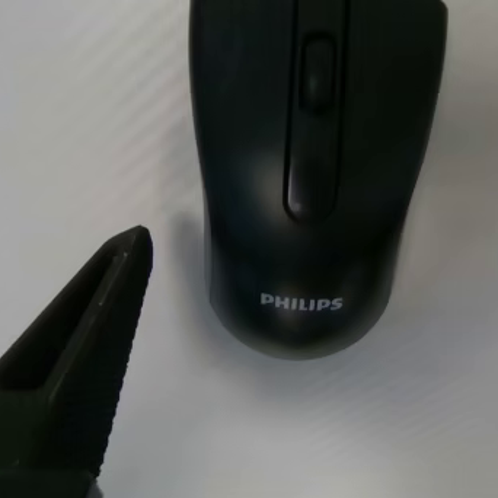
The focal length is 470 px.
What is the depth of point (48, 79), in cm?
12.9
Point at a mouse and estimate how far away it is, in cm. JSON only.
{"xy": [316, 72], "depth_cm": 10.0}
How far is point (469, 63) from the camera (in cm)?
12.6
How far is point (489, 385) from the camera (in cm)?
16.9
